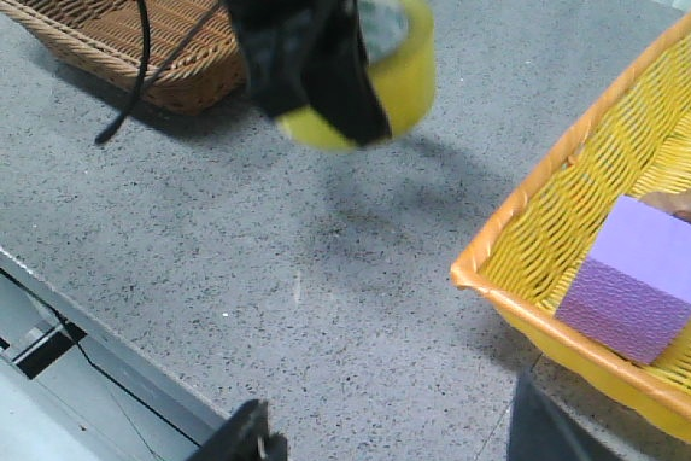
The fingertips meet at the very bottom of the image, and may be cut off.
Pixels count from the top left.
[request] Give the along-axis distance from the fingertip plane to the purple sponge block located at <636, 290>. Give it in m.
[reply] Approx. 0.19 m
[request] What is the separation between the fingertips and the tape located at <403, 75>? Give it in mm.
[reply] Approx. 261 mm
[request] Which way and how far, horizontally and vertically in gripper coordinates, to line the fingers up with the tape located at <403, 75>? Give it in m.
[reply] 0.01 m right, then 0.06 m up
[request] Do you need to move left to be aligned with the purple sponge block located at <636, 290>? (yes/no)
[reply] No
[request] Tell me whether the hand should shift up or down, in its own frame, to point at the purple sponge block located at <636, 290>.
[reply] Down
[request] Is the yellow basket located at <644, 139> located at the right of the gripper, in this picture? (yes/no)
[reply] Yes
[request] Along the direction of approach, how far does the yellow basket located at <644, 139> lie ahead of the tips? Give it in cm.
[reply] Approx. 37 cm
